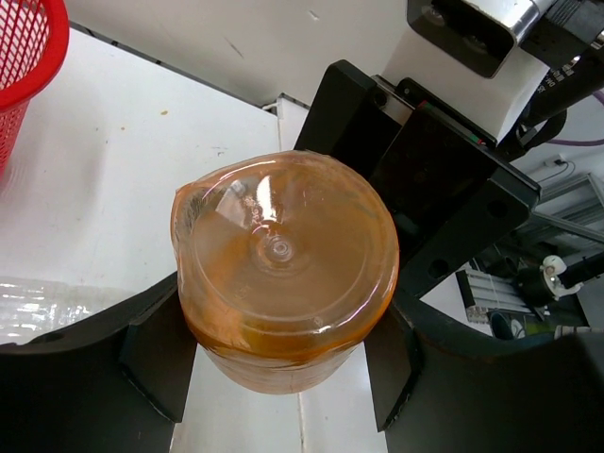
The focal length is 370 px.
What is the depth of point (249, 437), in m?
0.464
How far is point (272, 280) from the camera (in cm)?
9.7
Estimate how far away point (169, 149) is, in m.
0.573
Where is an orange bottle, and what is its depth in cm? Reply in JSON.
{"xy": [284, 236], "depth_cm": 10.5}
